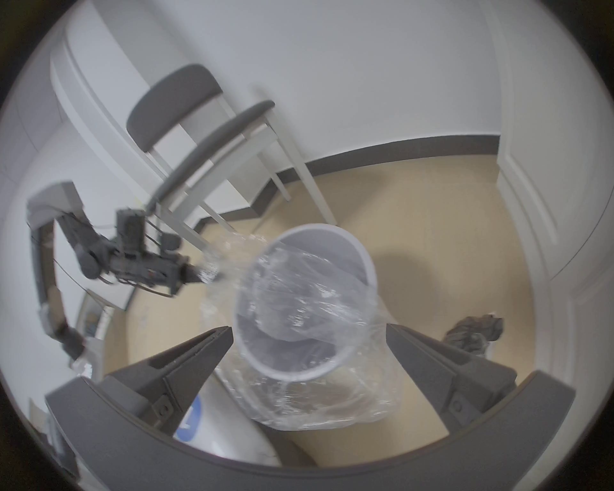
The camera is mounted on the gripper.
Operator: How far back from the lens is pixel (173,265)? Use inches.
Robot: 8.5 inches
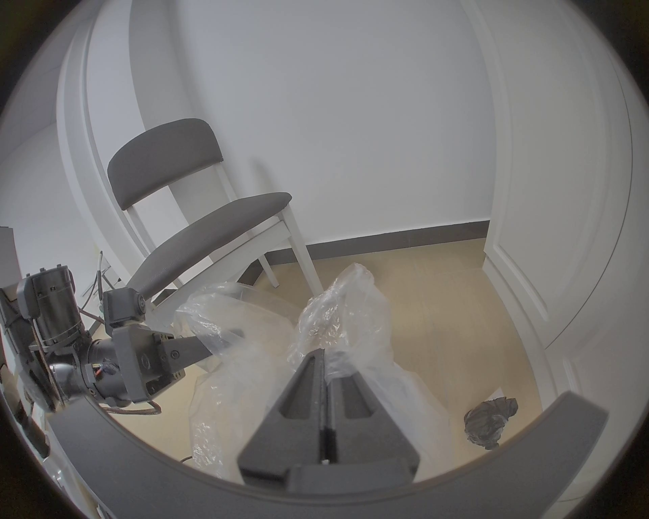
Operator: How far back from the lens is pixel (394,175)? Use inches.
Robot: 24.1 inches
